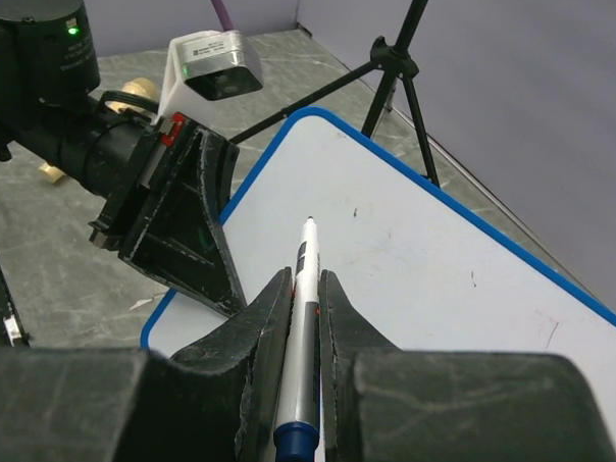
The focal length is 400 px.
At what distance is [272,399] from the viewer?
0.316 ft

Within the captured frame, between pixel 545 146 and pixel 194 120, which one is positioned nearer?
pixel 194 120

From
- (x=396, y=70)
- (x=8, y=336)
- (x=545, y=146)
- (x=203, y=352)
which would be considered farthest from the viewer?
(x=545, y=146)

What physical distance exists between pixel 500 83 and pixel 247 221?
0.609 metres

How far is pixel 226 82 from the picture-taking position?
254mm

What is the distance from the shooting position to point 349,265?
0.257 meters

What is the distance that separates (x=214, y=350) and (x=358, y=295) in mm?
185

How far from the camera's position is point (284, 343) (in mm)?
113

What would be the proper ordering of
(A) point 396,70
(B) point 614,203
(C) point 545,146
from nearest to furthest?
(A) point 396,70 → (B) point 614,203 → (C) point 545,146

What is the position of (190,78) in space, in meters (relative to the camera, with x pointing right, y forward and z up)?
(-0.070, 0.240, 0.091)

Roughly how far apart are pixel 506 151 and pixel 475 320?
573 millimetres

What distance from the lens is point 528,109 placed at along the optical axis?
25.77 inches

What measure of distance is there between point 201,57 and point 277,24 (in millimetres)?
846

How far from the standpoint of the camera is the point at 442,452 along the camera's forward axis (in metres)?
0.029

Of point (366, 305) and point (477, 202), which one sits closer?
point (366, 305)

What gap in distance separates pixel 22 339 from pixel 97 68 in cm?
33.2

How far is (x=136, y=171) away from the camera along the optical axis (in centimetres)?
24.4

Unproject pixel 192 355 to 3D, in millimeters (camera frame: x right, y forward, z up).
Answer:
(-22, 76, -23)

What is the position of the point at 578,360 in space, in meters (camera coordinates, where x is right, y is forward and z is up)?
(0.161, 0.231, -0.077)

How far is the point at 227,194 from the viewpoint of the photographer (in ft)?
0.954

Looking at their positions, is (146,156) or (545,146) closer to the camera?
(146,156)

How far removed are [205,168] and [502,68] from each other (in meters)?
0.619

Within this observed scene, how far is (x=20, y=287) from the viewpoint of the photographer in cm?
47.0
